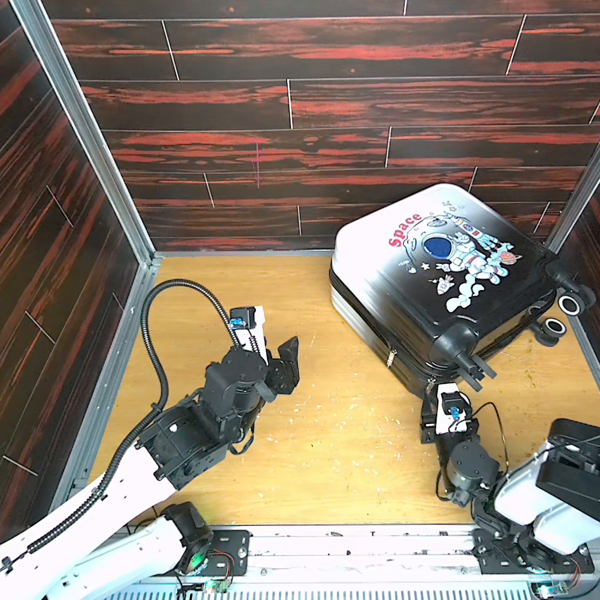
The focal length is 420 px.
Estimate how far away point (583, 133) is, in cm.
97.8
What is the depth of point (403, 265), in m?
0.881
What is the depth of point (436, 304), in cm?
82.4
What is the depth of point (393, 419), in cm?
91.0
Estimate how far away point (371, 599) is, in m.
0.712
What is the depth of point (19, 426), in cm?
75.5
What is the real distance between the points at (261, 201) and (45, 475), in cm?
76.4
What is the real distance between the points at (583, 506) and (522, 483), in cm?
10.1
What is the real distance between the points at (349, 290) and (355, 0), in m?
0.558
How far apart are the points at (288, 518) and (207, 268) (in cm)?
70.5
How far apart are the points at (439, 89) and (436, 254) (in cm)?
35.1
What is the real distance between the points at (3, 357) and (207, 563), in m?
0.501
